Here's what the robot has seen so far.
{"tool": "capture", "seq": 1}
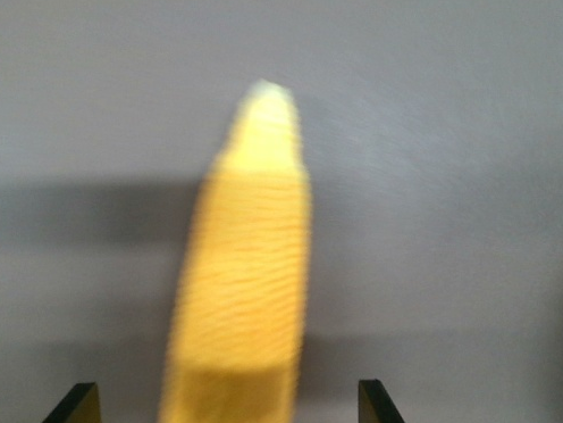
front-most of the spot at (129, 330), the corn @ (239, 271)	The corn @ (239, 271).
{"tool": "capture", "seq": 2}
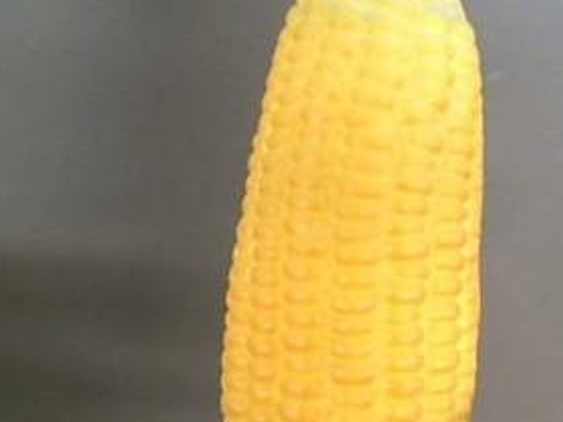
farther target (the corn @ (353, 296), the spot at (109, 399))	The spot at (109, 399).
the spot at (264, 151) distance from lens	14.0 cm.
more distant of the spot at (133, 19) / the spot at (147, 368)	The spot at (147, 368).
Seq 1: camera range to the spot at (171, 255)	19.1 cm.
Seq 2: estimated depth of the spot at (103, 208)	35.6 cm.
